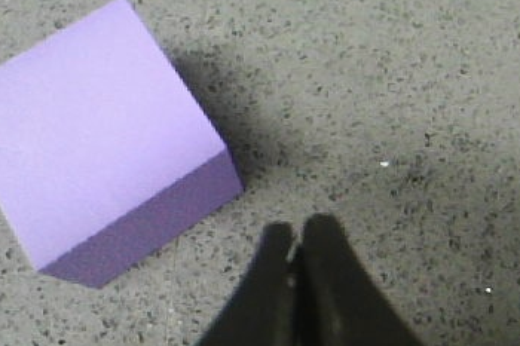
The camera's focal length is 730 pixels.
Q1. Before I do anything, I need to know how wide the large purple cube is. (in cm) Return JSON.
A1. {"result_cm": 6.0}

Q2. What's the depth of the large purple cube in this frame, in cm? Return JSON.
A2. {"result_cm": 20.8}

